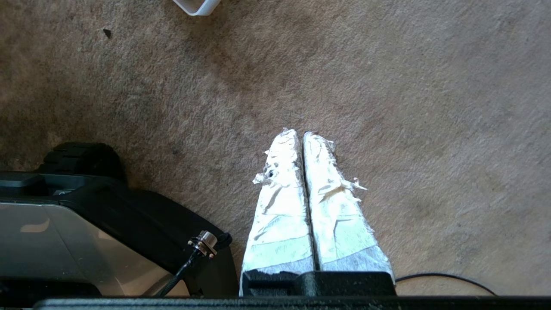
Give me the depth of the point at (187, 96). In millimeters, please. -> Approximately 477 millimeters
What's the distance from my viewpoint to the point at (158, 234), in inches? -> Approximately 12.5 inches
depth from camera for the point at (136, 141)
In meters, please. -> Approximately 0.503 meters
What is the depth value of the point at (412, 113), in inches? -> Approximately 19.0 inches
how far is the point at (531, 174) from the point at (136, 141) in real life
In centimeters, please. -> Approximately 74.3 centimeters
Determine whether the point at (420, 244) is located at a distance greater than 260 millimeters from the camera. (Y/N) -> Y
